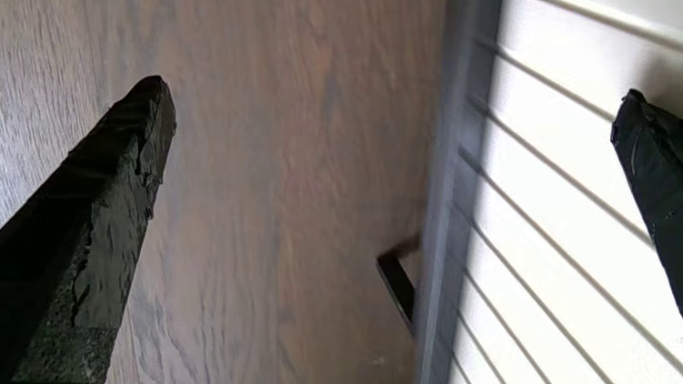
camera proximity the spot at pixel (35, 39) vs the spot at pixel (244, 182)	The spot at pixel (35, 39)
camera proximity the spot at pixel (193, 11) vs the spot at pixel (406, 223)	The spot at pixel (193, 11)
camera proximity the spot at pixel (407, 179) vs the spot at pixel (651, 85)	The spot at pixel (651, 85)
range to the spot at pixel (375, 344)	618 mm
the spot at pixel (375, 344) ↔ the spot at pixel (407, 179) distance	191 mm
